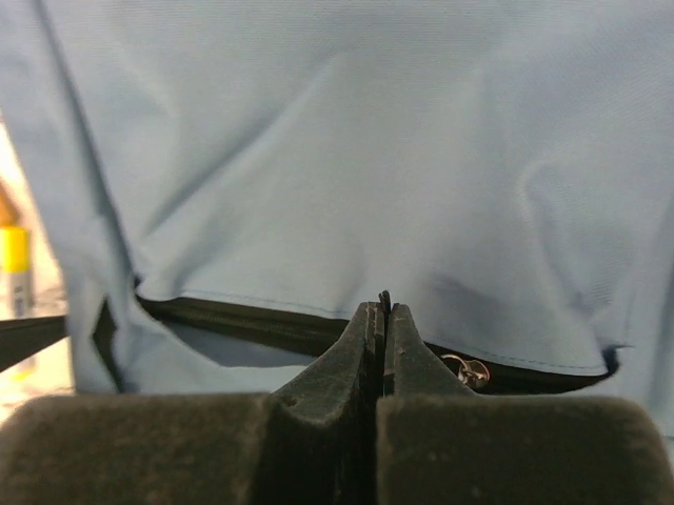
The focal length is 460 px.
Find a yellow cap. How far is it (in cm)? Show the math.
Pixel: (16, 237)
Endpoints: (16, 226), (16, 271)
Apparent size = 271 − 226 = 45 px
Actual size ≈ 3.1 cm
Distance from the camera = focal length × actual size / apparent size = 460 × 3.1 / 45 = 31.7 cm
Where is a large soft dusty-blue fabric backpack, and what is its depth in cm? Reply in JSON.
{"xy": [555, 165], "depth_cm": 15.9}
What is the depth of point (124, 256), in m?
0.211
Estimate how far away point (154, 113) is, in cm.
17.2
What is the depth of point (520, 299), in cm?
17.9
